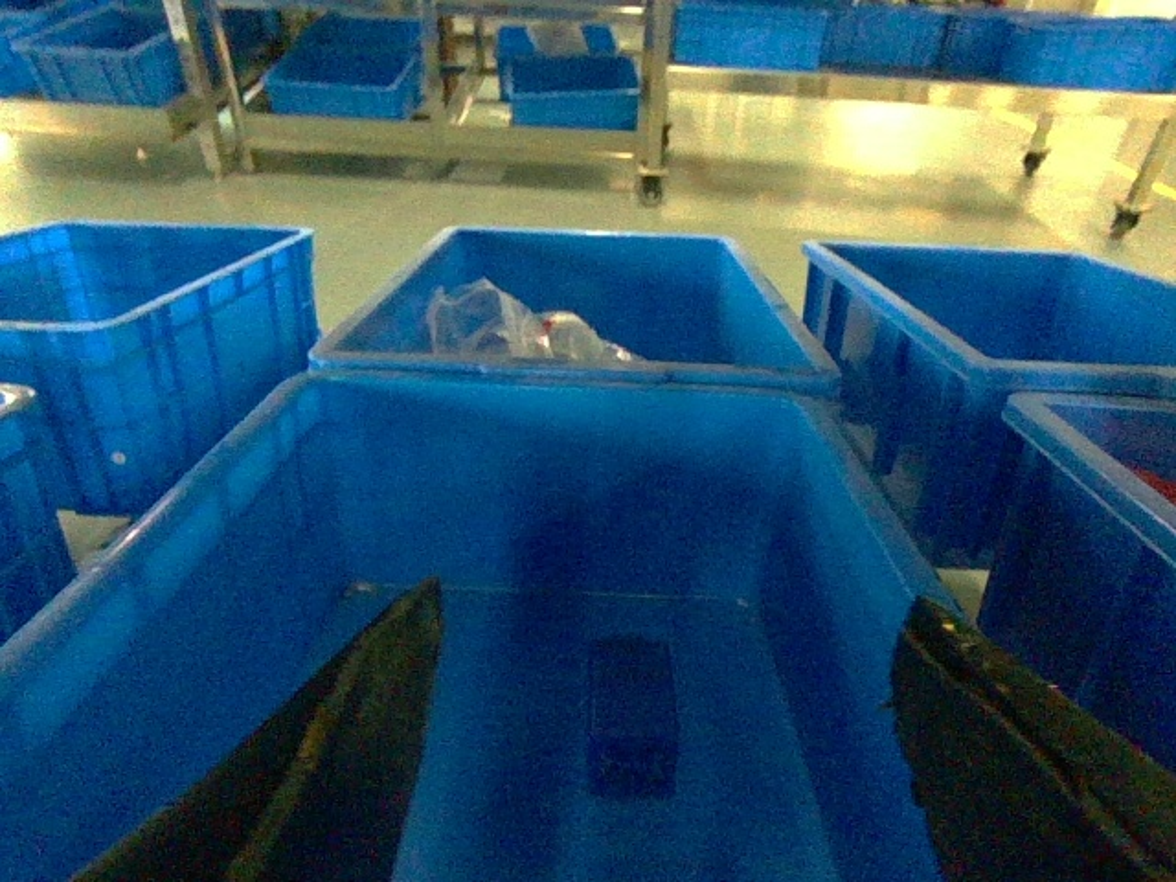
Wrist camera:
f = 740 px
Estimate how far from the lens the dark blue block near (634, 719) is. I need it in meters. 0.367 meters
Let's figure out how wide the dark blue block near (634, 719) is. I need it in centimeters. 4.2 centimeters
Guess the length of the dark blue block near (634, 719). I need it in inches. 3.2 inches
